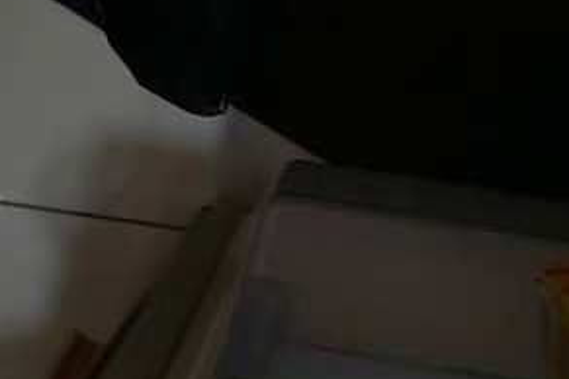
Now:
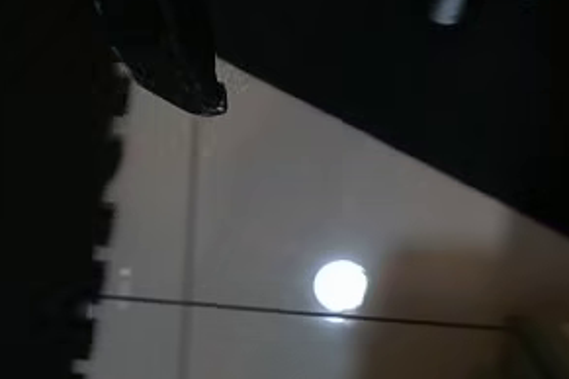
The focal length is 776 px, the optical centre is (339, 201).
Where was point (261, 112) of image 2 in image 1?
out of view
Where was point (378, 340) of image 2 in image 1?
[82, 234]
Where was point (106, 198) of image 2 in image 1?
out of view
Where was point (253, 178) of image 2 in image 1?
out of view
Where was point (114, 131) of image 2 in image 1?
out of view
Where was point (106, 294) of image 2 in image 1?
out of view
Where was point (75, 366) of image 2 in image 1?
out of view
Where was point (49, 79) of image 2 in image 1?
out of view
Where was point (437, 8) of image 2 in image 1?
out of view
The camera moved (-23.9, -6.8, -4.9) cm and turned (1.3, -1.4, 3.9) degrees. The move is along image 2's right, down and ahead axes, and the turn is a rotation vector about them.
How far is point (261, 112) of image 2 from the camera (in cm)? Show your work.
Same point in image 1: out of view, so can't triangulate
Depth by eye ≈ 67.4 cm
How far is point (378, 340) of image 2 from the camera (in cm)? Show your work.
Same point in image 1: (82, 234)
Lens distortion: small
Without the rotation = (82, 234) rotated by (-1.3, 1.4, -3.9) degrees = (106, 268)
Disparity in x = 106 - 378 = -272 px
Pixels from centre = 106 - 339 = -233 px
Depth = (focal length * move right - pixels from centre * move ahead) / disparity = (776 * (-23.9) - (-233) * (-4.9)) / (-272) = (-18546.4 - 1141.7) / (-272) = -19688.1 / (-272) = 72.4 cm
